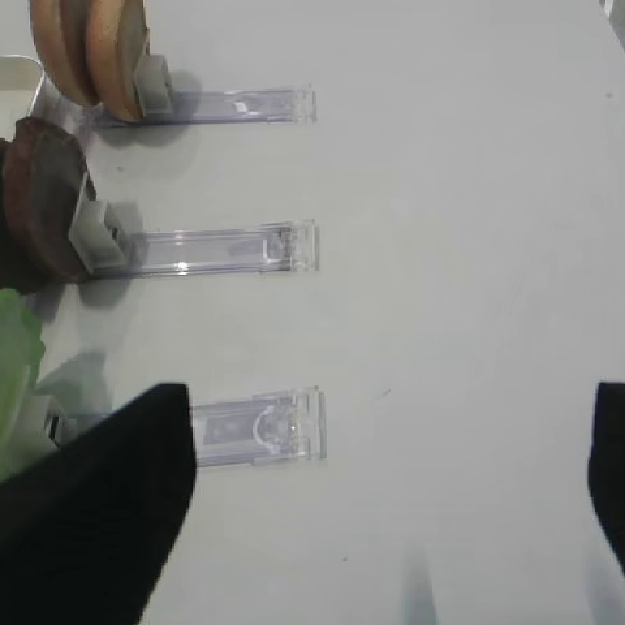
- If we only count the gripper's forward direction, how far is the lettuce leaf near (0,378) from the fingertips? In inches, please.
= 5.7
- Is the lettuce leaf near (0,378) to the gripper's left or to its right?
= left
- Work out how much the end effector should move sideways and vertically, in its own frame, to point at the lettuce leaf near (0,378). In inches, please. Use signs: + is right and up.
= -6.8, -2.8
